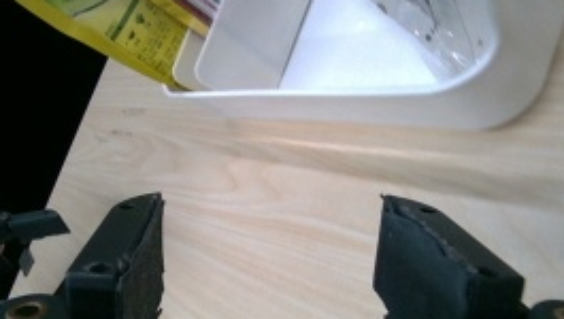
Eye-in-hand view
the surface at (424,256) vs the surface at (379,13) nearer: surface at (424,256)
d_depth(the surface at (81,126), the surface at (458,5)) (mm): 393
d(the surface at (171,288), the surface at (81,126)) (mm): 326
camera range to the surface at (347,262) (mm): 224
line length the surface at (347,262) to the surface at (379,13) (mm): 141
